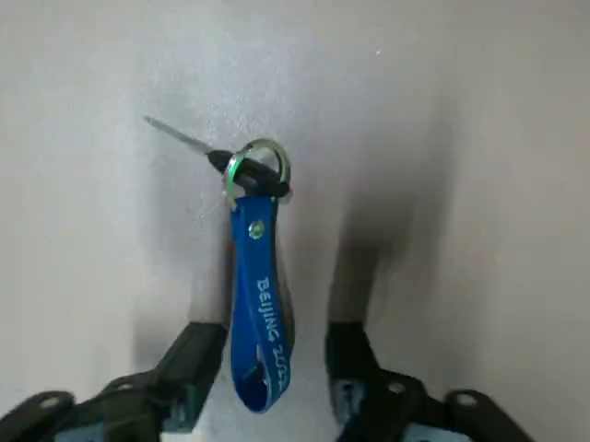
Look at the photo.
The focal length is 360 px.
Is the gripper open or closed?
The gripper is open.
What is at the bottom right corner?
It is part of a black robotic gripper finger.
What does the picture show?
A small dark-handled tool with a thin metal tip, attached by a ring to a blue strap, lies on a plain pale surface near two black gripper fingers.
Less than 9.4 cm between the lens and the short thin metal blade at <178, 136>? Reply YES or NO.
NO
